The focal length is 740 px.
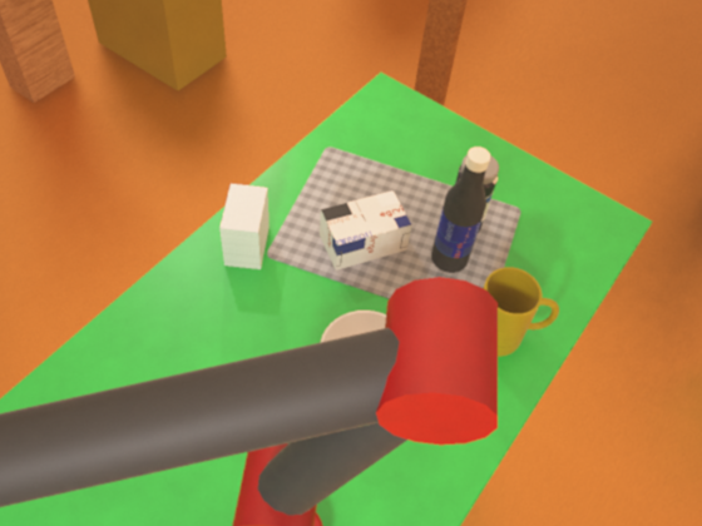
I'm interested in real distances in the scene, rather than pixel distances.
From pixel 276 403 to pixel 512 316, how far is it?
0.571 m

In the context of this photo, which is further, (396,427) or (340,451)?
(340,451)

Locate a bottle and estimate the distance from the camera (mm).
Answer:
(461,214), 1032 mm

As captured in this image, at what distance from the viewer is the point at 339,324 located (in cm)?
104.4

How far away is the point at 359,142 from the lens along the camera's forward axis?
1.300m

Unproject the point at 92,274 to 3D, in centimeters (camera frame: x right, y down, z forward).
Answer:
(-70.7, 3.2, 207.9)

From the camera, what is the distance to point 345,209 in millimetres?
1121

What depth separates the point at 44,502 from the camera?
0.913m

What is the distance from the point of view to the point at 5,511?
0.905 m

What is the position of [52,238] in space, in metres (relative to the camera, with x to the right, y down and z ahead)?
(-0.839, -0.069, 2.141)

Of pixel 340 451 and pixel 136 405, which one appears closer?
pixel 136 405

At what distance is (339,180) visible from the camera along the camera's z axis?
48.85 inches

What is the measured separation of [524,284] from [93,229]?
150.5cm

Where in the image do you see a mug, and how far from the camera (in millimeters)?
(517, 299), 1064 millimeters

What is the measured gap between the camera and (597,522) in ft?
5.752

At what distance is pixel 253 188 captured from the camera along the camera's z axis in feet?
3.611

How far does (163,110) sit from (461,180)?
1.689 metres

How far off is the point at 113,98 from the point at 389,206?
1654mm

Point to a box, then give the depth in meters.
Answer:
(245,226), 1.059 meters

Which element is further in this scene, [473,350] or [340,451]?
[340,451]
